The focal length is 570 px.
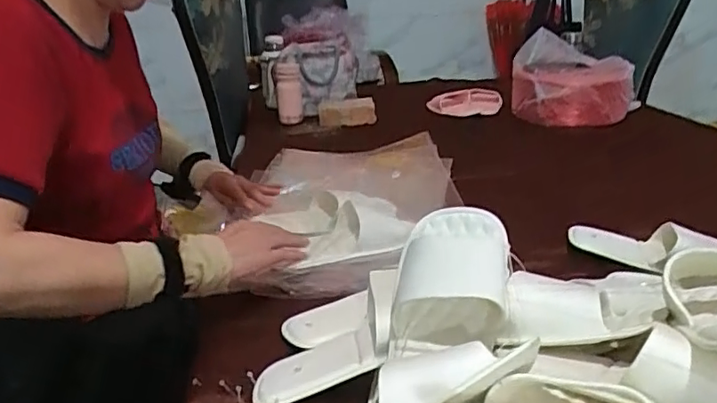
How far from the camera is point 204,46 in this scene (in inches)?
62.59

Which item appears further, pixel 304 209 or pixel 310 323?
pixel 304 209

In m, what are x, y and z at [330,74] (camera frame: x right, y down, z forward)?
(-0.080, -0.366, 1.634)

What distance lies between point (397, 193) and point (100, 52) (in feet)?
1.732

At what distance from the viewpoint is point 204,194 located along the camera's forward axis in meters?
0.947

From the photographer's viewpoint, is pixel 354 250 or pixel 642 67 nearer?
pixel 354 250

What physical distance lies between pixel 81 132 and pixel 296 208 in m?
0.371

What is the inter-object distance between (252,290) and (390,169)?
0.433m

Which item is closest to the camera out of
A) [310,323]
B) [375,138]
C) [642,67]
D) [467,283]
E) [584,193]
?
[467,283]

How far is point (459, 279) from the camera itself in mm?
526

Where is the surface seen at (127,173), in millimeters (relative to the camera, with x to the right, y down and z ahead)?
(-286, -35, 706)

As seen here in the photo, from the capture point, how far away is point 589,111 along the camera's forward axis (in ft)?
4.892

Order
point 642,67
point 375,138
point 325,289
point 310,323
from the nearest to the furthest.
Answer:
1. point 310,323
2. point 325,289
3. point 375,138
4. point 642,67

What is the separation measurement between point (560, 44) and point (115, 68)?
56.64 inches

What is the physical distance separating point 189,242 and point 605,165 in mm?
1309

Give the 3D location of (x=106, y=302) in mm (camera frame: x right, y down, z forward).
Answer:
(-246, 98, 556)

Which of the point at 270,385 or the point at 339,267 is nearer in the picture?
the point at 270,385

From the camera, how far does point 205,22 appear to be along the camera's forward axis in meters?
1.541

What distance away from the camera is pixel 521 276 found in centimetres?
53.9

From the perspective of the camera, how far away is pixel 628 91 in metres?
1.544

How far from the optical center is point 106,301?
0.555 meters

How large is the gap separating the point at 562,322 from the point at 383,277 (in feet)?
0.605

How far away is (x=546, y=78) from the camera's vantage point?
4.925 ft
